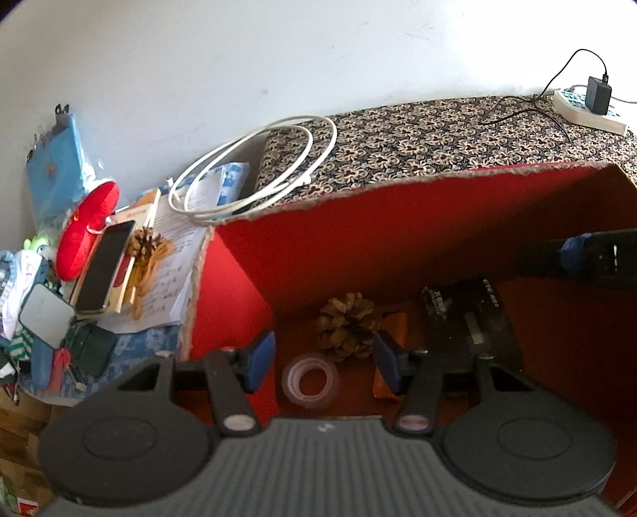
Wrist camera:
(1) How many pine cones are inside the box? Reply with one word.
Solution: One
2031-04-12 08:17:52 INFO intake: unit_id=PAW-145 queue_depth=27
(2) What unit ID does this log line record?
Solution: The unit ID recorded is PAW-145.
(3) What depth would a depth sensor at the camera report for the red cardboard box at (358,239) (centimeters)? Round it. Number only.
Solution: 18
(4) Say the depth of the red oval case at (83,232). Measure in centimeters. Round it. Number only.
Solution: 38
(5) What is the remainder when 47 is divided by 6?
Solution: The remainder is 5.
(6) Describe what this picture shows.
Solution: A black gripper reaches over an open box with a red interior holding a few small items, with a looped white cable and assorted clutter near a pale wall behind it.
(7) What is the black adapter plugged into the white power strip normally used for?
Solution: Powering or charging electronic devices
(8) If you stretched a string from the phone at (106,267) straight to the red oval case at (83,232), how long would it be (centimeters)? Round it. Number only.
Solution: 11
